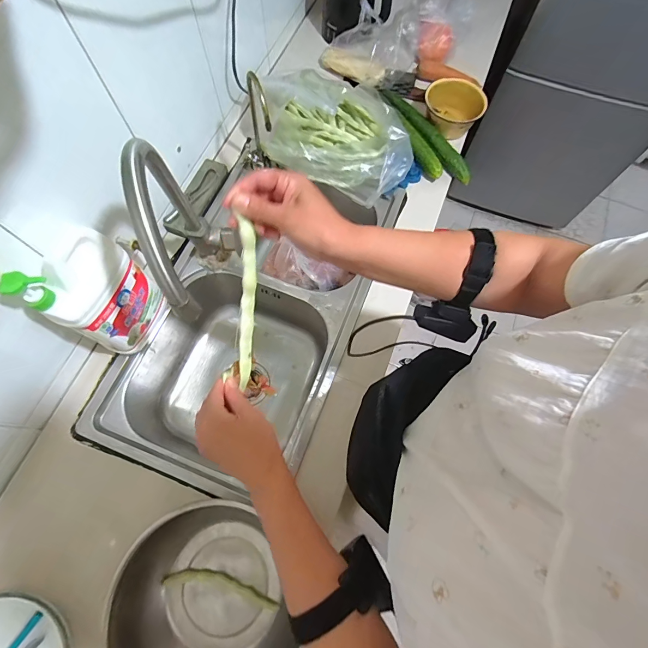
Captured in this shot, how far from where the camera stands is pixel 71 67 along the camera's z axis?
492 millimetres

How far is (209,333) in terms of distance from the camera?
0.926m

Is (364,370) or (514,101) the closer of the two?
(364,370)

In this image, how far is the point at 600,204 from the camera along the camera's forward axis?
1.787 metres

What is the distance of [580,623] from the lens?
178 millimetres

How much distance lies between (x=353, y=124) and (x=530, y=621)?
0.930m

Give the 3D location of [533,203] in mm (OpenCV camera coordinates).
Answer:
(982, -565, 1700)

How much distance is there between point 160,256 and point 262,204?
4.82 inches

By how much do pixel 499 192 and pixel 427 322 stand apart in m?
1.587

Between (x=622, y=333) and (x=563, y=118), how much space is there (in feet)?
4.868

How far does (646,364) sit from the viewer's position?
0.705 ft

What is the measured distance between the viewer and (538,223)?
1775 millimetres

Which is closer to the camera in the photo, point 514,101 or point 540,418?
point 540,418

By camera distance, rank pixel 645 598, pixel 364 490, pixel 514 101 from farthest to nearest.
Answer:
pixel 514 101
pixel 364 490
pixel 645 598

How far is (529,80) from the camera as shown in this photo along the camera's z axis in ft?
4.078

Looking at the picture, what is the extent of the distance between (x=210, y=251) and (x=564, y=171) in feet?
5.020

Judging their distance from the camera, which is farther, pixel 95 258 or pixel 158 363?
pixel 158 363

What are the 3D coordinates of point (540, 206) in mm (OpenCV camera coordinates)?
(1015, -550, 1700)

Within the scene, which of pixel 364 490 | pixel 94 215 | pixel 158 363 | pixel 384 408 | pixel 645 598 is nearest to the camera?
pixel 645 598

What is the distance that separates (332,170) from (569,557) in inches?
30.89

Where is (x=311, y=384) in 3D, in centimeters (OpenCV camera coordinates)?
(-2.9, 14.4, 86.8)

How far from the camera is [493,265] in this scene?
37.4 centimetres

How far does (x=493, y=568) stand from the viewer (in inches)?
8.75
